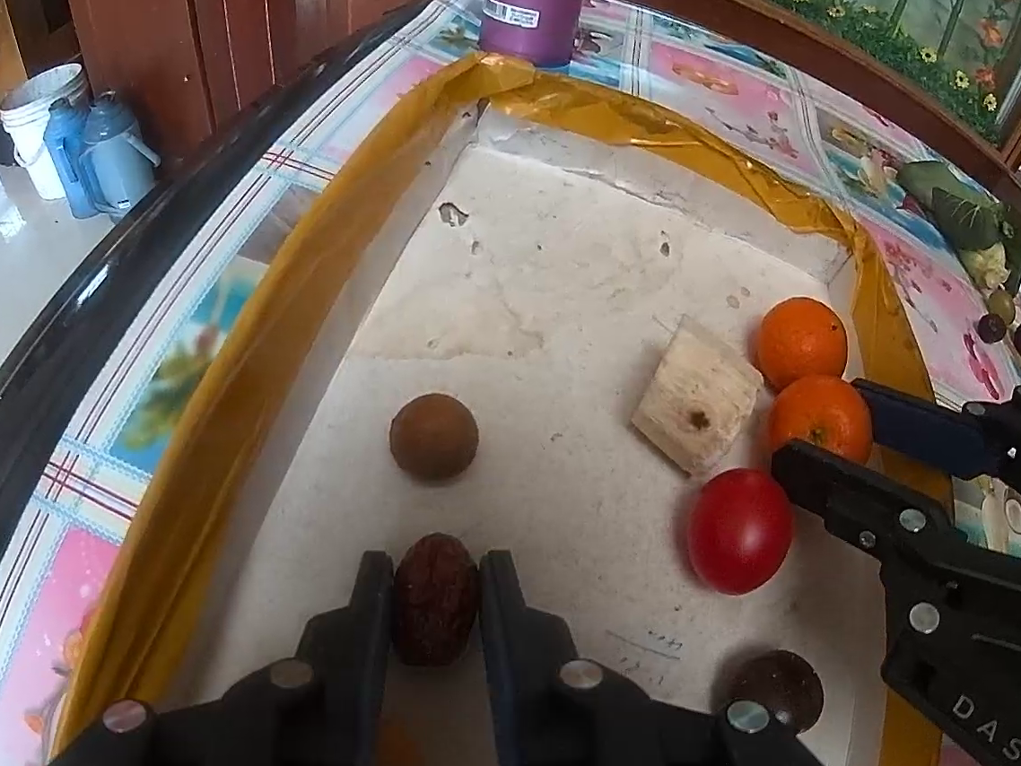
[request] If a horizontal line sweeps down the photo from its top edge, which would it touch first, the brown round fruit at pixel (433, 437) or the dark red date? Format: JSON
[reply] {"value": "the brown round fruit"}
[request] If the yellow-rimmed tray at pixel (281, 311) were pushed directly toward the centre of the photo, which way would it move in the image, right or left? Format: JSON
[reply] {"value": "right"}
